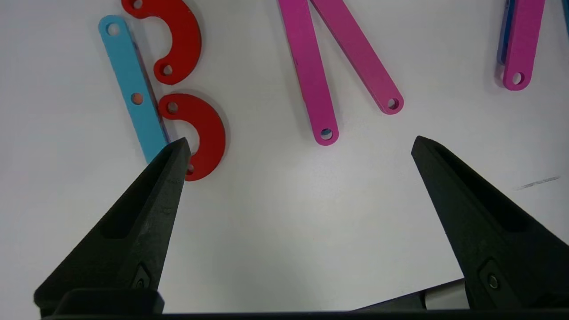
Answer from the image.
Estimate how far the point at (221, 187) lies from the blue strip located at (133, 89) in the physical scene. Answer in m. 0.103 meters
Estimate depth: the blue strip located at (133, 89). Answer in m. 0.216 meters
What's the camera's distance to the point at (448, 282) (m)? 0.272 meters
Distance, the point at (328, 192) to the point at (320, 154) (m)? 0.035 meters
Determine the distance from the point at (265, 204) to the point at (448, 282). Answer in m. 0.193 meters
What depth does the camera see the point at (357, 119) at (m)? 0.236 meters
Please tell me the depth of the point at (320, 154) as seen from the camera. Answer in m. 0.242 meters
Less than 0.1 meters between the lens and the point at (304, 171)? no
